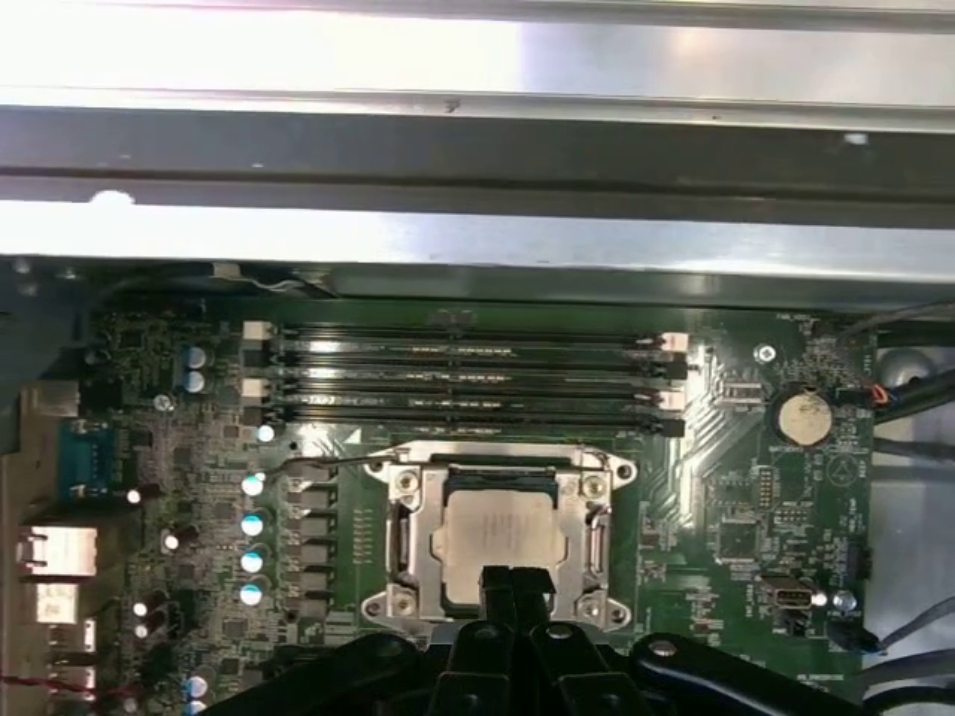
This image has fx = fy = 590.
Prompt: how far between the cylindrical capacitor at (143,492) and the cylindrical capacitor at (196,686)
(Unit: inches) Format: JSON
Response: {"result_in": 3.1}

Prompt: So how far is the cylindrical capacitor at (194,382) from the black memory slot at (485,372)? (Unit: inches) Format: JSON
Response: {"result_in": 4.3}

